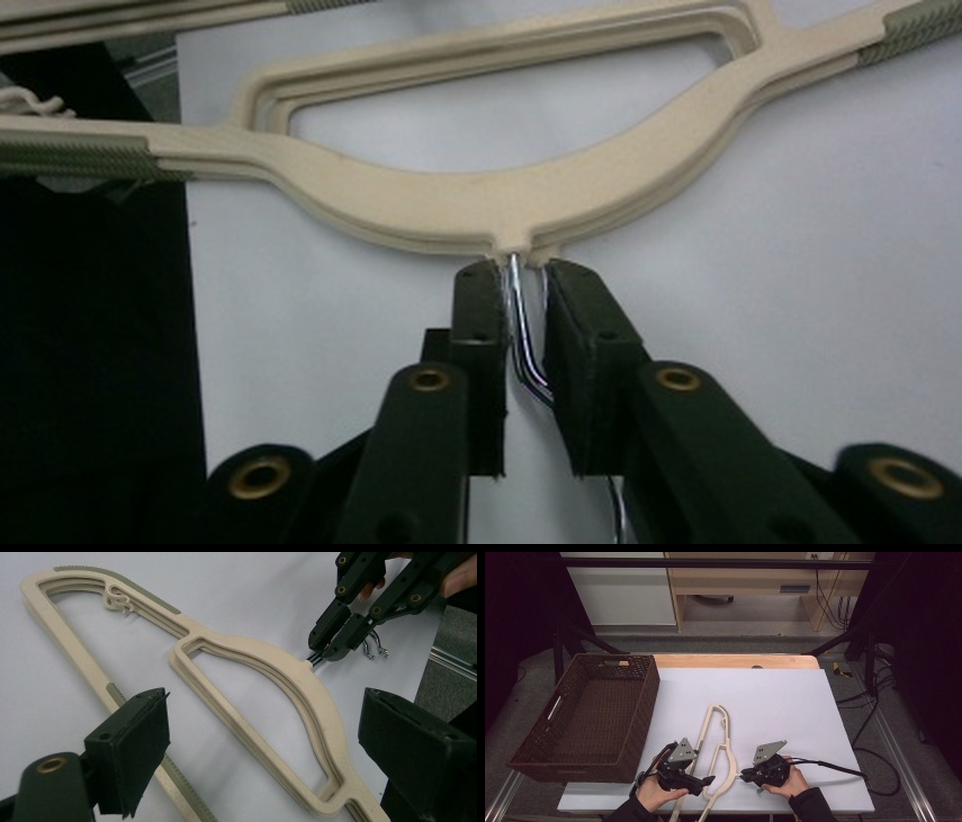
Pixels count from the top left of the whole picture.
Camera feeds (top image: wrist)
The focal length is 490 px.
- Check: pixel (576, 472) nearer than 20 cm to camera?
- Yep.
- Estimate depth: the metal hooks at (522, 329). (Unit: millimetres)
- 96 mm from the camera.
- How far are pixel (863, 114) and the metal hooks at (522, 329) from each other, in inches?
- I'd say 4.5 in.
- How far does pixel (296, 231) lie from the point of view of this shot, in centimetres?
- 13.9 cm from the camera.
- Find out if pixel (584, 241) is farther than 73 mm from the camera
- Yep.
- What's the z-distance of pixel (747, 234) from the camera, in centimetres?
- It's about 12.1 cm away.
